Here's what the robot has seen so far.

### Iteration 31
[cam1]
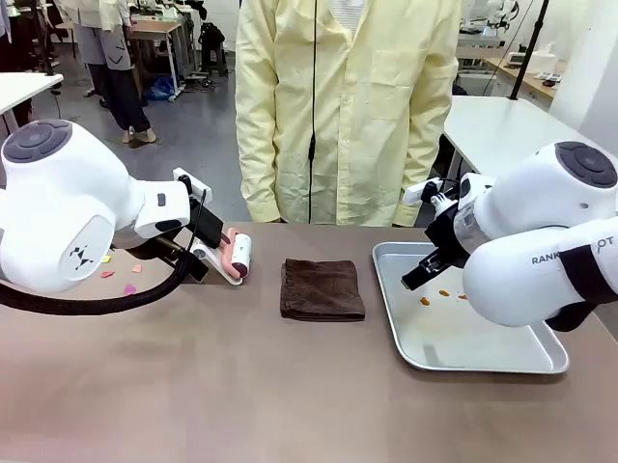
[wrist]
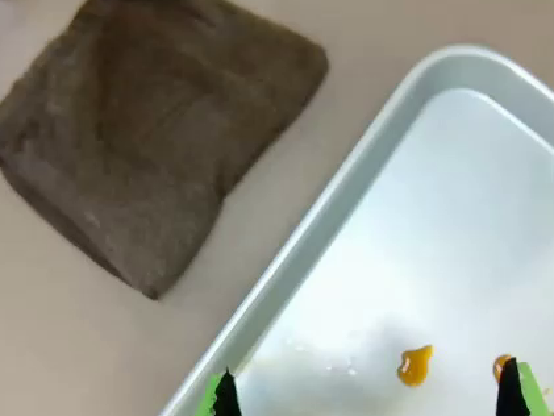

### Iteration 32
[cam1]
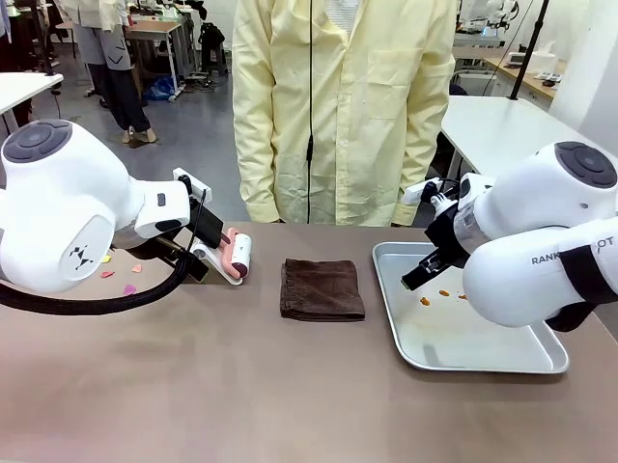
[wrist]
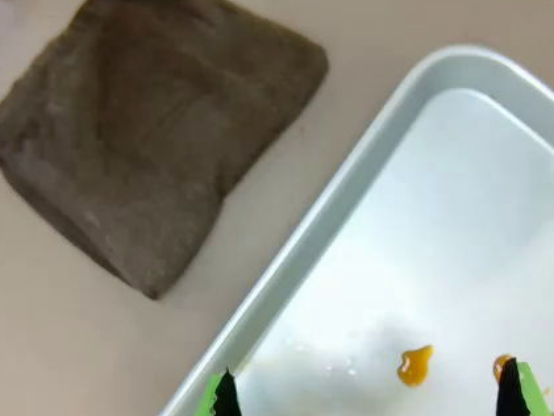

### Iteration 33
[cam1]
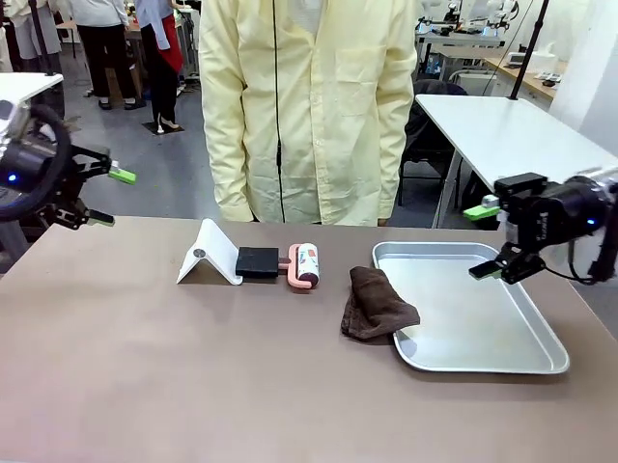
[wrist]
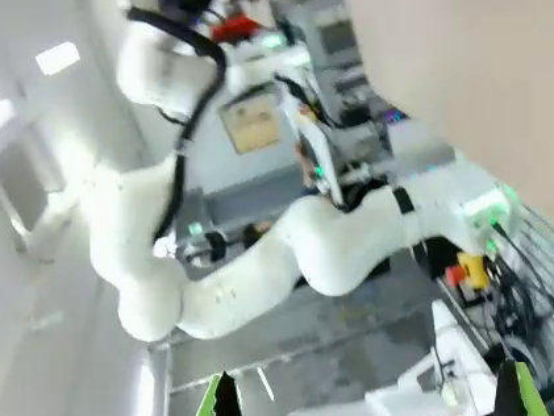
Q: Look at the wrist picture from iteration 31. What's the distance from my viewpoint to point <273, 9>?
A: 11.2 inches
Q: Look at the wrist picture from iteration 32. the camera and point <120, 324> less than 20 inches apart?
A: yes
